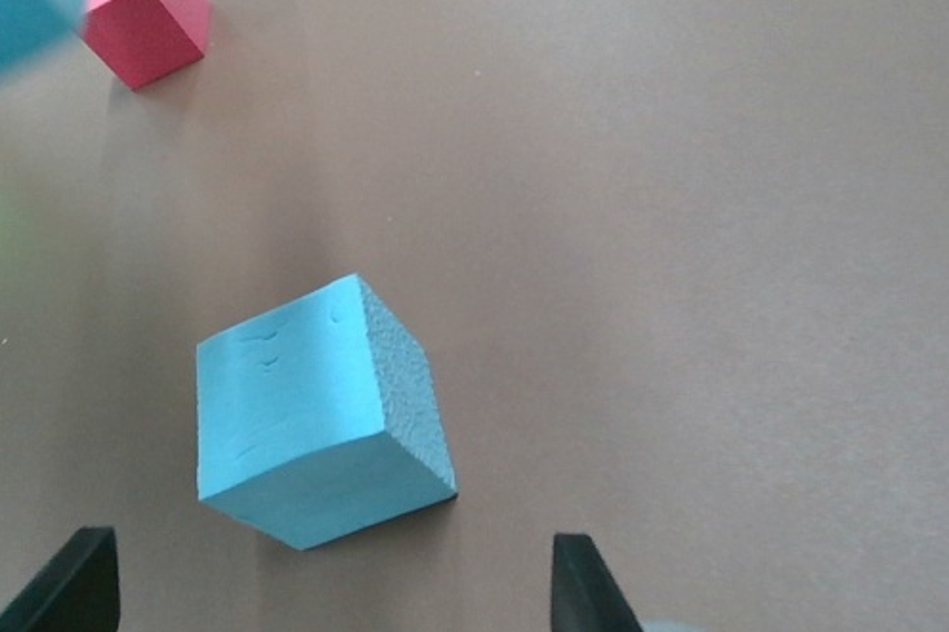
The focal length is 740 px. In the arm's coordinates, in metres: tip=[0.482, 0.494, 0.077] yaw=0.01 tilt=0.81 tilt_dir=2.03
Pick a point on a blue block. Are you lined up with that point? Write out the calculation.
Blue block: at (319, 421)
Spot straight below the gripper: (464, 609)
Offset right in the picture ≈ -0.021 m
Offset up in the picture ≈ 0.044 m
Picture right, in the arm's axes = (cos(yaw), sin(yaw)) = (cos(0.01), sin(0.01)) = (1.000, 0.010)
Picture up, in the arm's axes = (-sin(yaw), cos(yaw)) = (-0.010, 1.000)
Move = offset right × picture right + offset up × picture up = -0.021 × (1.000, 0.010) + 0.044 × (-0.010, 1.000) = (-0.021, 0.044) m
Target = tip + move = (0.482, 0.494) + (-0.021, 0.044) = (0.461, 0.538) m
Distance to move = √((-0.021)² + 0.044²) = 0.049 m
Lined up (within 0.02 m)? 0.049 ≥ 0.02, so no
